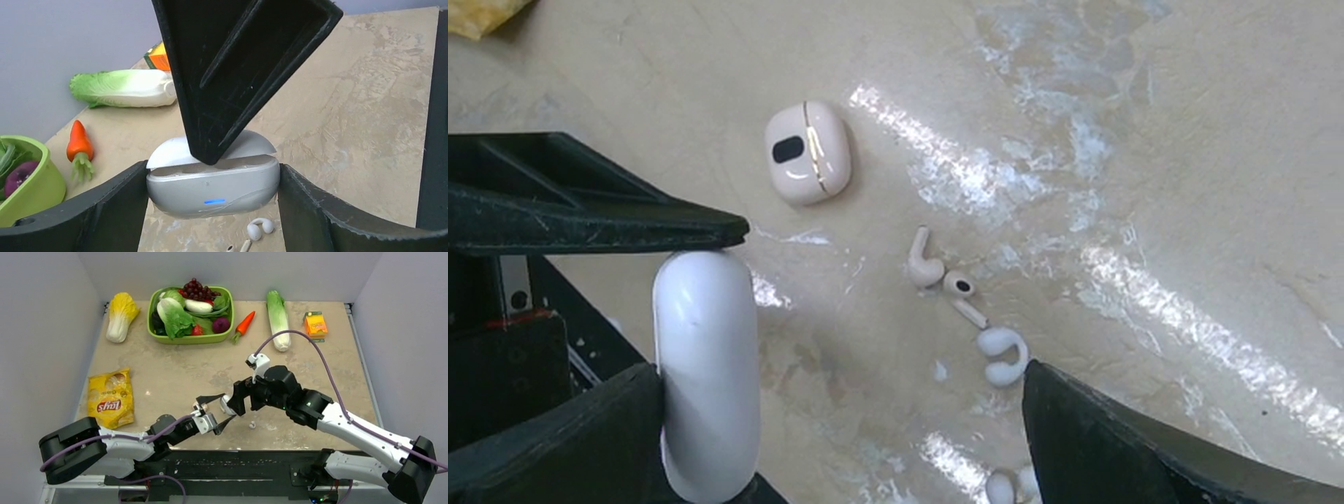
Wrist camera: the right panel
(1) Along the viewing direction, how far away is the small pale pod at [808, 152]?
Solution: About 322 mm
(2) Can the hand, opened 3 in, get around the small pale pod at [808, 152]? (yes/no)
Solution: Yes
